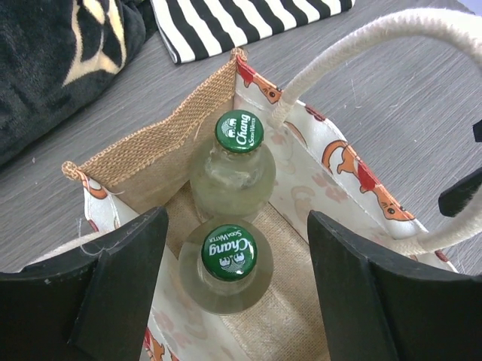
What's the sideways correction so the jaws line up with the canvas bag @ 324,173? Use a full sentence.
Relative to the jaws, the side-to-side position of the canvas bag @ 324,173 is 2.4 inches to the right.
How far is it, along the gripper's heading, from the fingertips to the canvas bag @ 324,173? Use a full sentence.
In the pointing direction, the distance still to close between the jaws and the canvas bag @ 324,173 is 2.2 inches.
